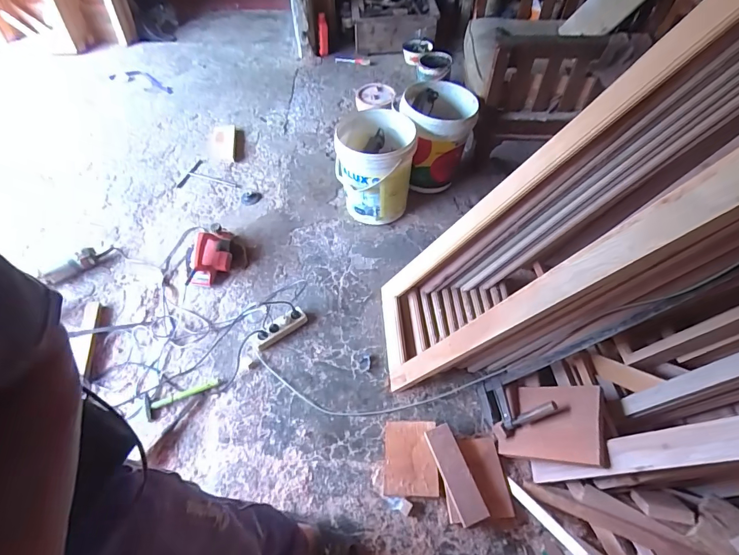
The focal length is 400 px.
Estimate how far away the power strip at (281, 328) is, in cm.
139.9
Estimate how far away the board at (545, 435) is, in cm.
109.5
